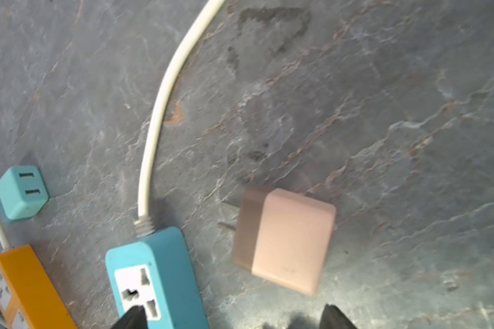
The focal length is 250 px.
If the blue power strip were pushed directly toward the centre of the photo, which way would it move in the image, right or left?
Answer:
right
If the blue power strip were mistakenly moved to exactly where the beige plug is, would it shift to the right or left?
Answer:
right
